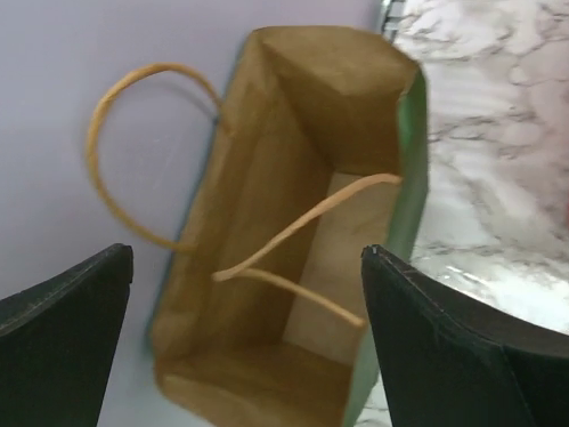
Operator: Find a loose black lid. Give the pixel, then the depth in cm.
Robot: I can't tell, because I don't see any loose black lid.
